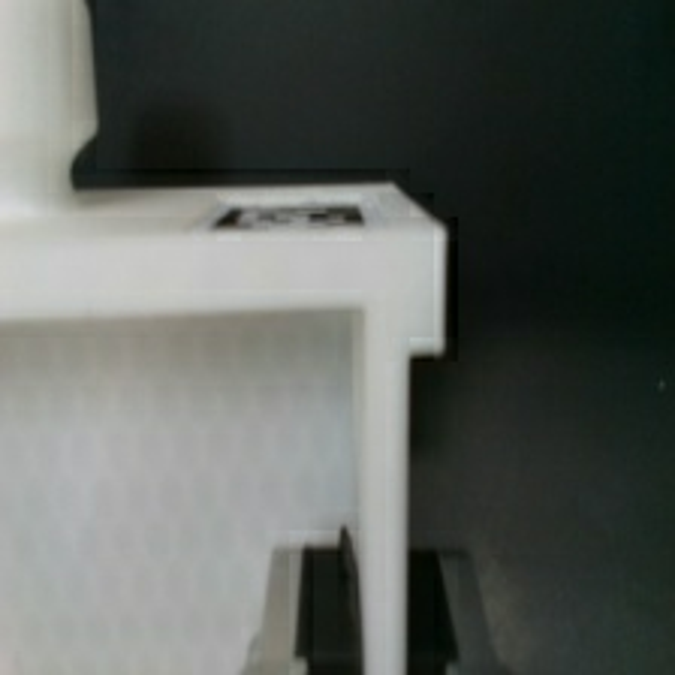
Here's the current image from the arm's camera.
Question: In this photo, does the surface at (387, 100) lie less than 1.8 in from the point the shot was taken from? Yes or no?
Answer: No.

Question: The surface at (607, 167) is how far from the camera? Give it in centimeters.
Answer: 9.5

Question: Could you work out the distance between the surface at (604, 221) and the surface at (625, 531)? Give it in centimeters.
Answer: 3.9

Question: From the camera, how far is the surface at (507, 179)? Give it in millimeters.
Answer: 97

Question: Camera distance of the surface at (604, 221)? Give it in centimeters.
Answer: 9.6

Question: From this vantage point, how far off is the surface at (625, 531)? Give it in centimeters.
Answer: 10.3

